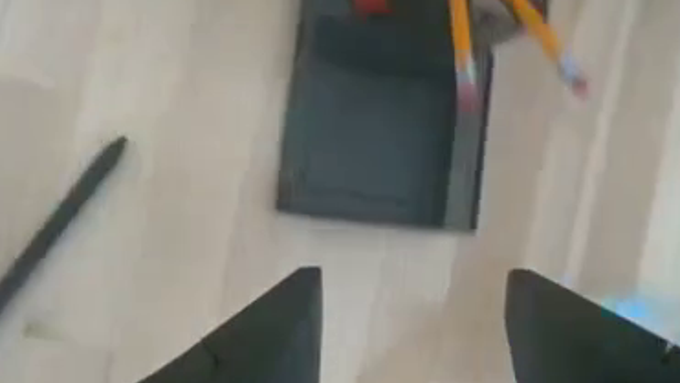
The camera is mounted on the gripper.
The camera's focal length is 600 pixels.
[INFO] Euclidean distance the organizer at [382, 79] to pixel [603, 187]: 171 mm
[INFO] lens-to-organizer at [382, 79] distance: 362 mm
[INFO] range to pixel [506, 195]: 382 mm
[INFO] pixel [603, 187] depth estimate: 398 mm
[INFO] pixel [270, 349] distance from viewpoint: 72 mm
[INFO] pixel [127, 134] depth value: 333 mm
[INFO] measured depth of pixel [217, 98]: 344 mm
